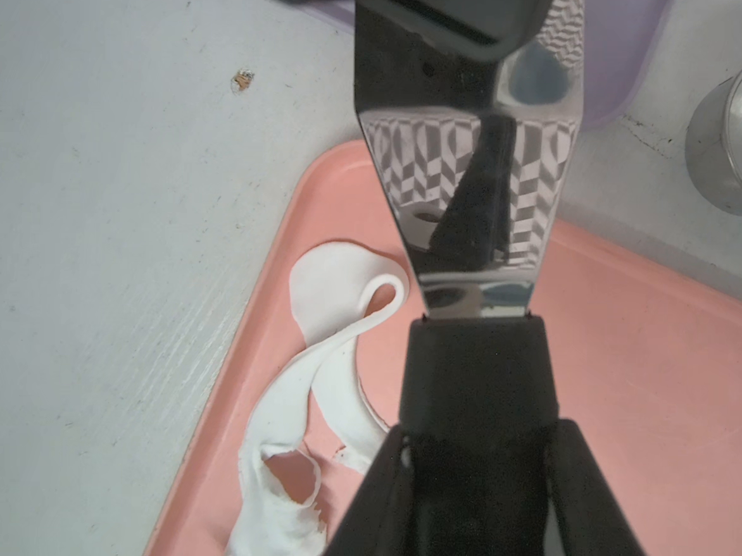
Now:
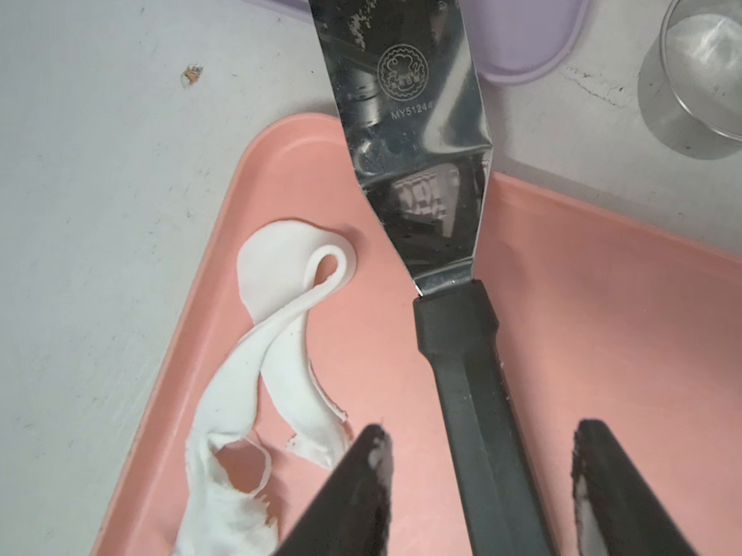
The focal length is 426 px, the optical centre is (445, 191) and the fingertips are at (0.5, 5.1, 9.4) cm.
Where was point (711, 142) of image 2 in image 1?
out of view
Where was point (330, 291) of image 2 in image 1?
[386, 318]
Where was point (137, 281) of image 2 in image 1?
[185, 290]
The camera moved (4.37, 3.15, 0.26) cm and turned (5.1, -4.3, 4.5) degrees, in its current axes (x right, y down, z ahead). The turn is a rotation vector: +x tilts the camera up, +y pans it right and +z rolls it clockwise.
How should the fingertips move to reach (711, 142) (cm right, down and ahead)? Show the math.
Same point in image 1: out of view, so can't triangulate
Depth ~ 17.9 cm
Right of the camera ~ 11.2 cm
Down from the camera ~ -1.9 cm
From the fingertips = (right, down, depth) - fingertips = (11.2, -1.9, 17.9) - (0.5, 5.1, 9.4) = (10.7, -7.0, 8.5) cm
Would closing now pinch that exact spot? no
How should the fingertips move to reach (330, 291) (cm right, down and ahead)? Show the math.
Same point in image 1: (386, 318)
Lens distortion: small
With the camera's turn undone = (386, 318) rotated by (-5.1, 4.3, -4.5) degrees = (429, 363)
Parallax in x = 429 - 330 = 99 px
Pixels from centre = 429 - 445 = -16 px
Depth = (focal length * move right - pixels from centre * move ahead) / parallax = (426 * 4.37 - (-16) * 0.26) / 99 = (1861.62 - (-4.16)) / 99 = 1865.78 / 99 = 18.8 cm
Right of the camera ~ -5.1 cm
Down from the camera ~ 4.1 cm
From the fingertips = (right, down, depth) - fingertips = (-5.1, 4.1, 18.8) - (0.5, 5.1, 9.4) = (-5.6, -1.0, 9.4) cm
Would closing now pinch that exact spot? no
